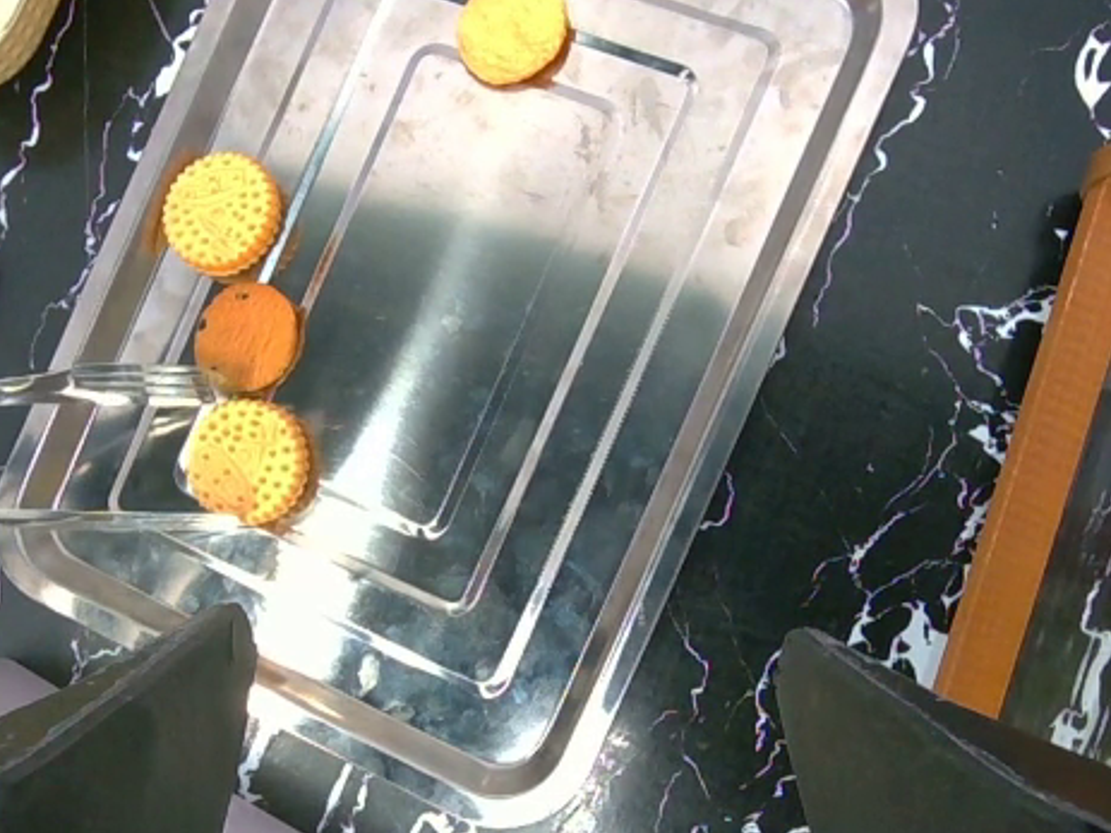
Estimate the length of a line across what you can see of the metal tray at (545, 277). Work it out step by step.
True span ≈ 25.5 cm
Edges: (149, 148), (747, 409)
Span in pixels = √((747 − 149)² + (409 − 148)²) = 652 px
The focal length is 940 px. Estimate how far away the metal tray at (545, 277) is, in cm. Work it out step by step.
Distance = focal length × true span / span in pixels = 940 × 25.5 / 652 = 36.8 cm
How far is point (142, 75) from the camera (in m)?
0.387
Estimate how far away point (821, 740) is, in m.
0.126
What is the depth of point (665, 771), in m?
0.335
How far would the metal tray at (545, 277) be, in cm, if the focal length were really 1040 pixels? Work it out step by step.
Distance = focal length × true span / span in pixels = 1040 × 25.5 / 652 = 40.7 cm
